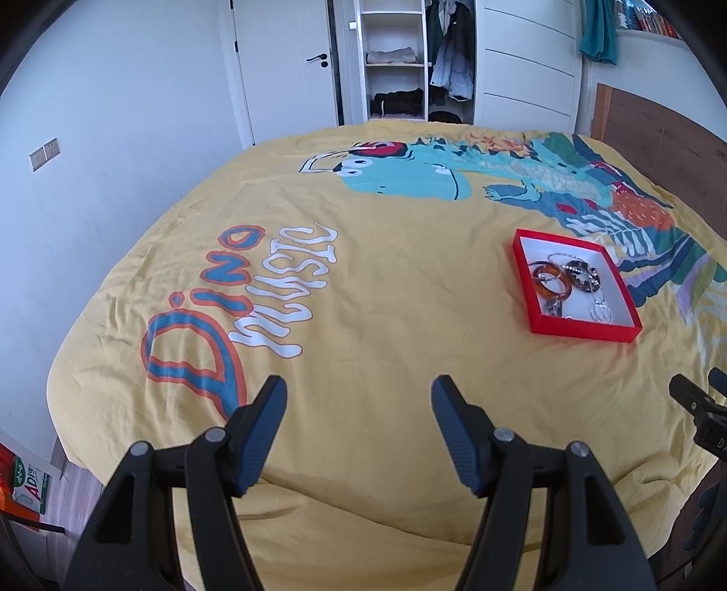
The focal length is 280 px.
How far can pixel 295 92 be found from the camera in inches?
63.61

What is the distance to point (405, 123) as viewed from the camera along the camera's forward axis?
105.1cm

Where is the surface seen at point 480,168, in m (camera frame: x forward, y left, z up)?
(0.691, -0.354, 0.404)

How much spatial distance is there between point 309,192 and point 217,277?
1.022 feet

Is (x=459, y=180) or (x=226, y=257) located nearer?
(x=226, y=257)

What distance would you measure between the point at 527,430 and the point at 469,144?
996 mm

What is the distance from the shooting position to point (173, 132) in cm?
123.7

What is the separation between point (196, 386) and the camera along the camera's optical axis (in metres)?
0.279

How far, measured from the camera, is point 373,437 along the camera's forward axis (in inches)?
9.72

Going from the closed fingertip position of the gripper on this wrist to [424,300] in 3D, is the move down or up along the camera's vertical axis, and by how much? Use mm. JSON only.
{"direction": "up", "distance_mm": 43}

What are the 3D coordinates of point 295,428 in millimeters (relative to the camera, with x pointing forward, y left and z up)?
(254, 64, -122)

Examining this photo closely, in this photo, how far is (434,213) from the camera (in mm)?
512

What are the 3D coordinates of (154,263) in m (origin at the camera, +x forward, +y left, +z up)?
(0.489, 0.452, 0.095)

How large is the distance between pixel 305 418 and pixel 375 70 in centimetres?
213.4

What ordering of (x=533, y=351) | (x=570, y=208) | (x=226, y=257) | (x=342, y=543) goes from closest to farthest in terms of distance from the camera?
(x=342, y=543) < (x=533, y=351) < (x=226, y=257) < (x=570, y=208)

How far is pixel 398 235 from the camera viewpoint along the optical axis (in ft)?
1.557

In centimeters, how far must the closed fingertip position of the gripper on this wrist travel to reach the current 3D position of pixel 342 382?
16.6

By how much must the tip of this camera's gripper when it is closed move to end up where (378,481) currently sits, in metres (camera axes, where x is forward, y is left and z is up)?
(0.087, -0.017, -0.124)

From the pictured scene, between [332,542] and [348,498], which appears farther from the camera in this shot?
[348,498]

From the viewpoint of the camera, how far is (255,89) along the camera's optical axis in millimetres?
1645

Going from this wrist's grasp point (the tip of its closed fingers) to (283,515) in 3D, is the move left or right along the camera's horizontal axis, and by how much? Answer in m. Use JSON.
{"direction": "left", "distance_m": 0.064}

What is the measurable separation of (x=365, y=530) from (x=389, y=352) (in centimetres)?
19.5

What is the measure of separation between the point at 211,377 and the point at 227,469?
0.267 metres

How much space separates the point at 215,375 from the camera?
0.292m

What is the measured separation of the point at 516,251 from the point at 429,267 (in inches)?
6.38

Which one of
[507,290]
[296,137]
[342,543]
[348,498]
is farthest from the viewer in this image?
[296,137]
